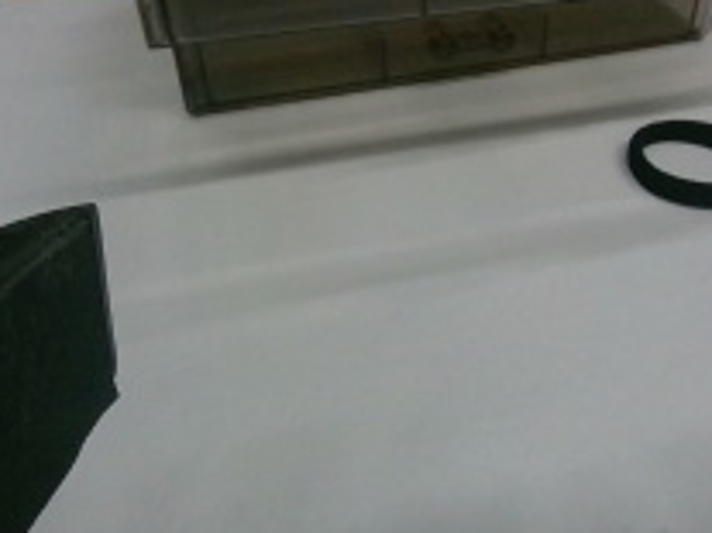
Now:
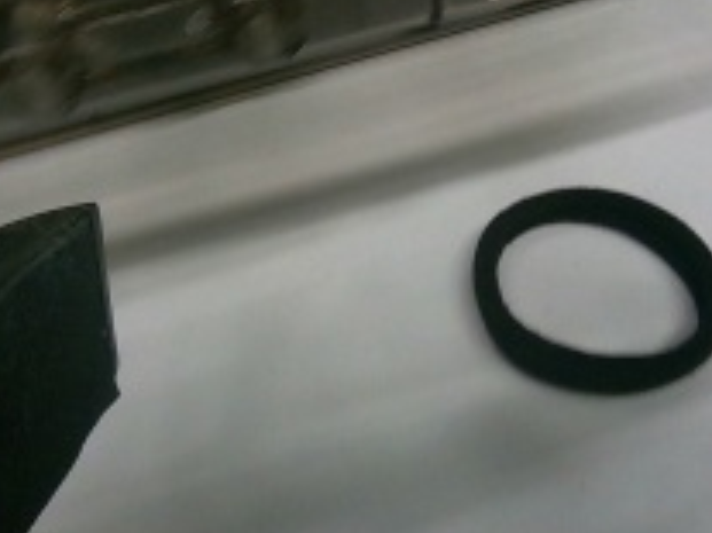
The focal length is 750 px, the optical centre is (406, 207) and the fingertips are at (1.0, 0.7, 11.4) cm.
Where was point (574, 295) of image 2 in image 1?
[686, 163]
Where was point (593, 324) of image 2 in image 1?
[698, 173]
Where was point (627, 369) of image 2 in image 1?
out of view
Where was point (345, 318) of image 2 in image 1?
[553, 172]
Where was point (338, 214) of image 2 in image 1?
[540, 132]
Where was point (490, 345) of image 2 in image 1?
[639, 183]
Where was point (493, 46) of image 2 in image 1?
[619, 63]
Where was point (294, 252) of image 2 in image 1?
[517, 145]
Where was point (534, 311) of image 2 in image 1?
[665, 166]
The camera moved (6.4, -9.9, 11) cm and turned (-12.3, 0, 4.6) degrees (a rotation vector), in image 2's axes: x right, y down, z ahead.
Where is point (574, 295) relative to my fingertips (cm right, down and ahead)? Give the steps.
Match in image 1: (686, 163)
Lens distortion: small
Without the rotation = (686, 163) rotated by (12.3, 0, -4.6) degrees = (686, -27)
Disparity in y = -27 - 295 = -322 px
Pixels from centre = -27 - 207 = -234 px
Depth = (focal length * move down - pixels from centre * move ahead) / disparity = (750 * (-9.9) - (-234) * 11) / (-322) = (-7425 - (-2574)) / (-322) = -4851 / (-322) = 15.1 cm
Right of the camera = (x - centre x) * depth / focal length = (574 - 406) * 15.1 / 750 = 3.4 cm
Down from the camera = (y - centre y) * depth / focal length = (295 - 207) * 15.1 / 750 = 1.8 cm
From the fingertips = (right, down, depth) - fingertips = (3.4, 1.8, 15.1) - (1.0, 0.7, 11.4) = (2.4, 1.1, 3.7) cm
Between the fingers? no
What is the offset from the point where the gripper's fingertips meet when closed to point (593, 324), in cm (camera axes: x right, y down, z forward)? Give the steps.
Match in image 1: (698, 173)
Lens distortion: small
Without the rotation = (698, 173) rotated by (12.3, 0, -4.6) degrees = (698, -17)
Disparity in y = -17 - 324 = -341 px
Pixels from centre = -17 - 207 = -224 px
Depth = (focal length * move down - pixels from centre * move ahead) / disparity = (750 * (-9.9) - (-224) * 11) / (-341) = (-7425 - (-2464)) / (-341) = -4961 / (-341) = 14.5 cm
Right of the camera = (x - centre x) * depth / focal length = (593 - 406) * 14.5 / 750 = 3.6 cm
Down from the camera = (y - centre y) * depth / focal length = (324 - 207) * 14.5 / 750 = 2.3 cm
From the fingertips = (right, down, depth) - fingertips = (3.6, 2.3, 14.5) - (1.0, 0.7, 11.4) = (2.6, 1.6, 3.1) cm
Between the fingers? no
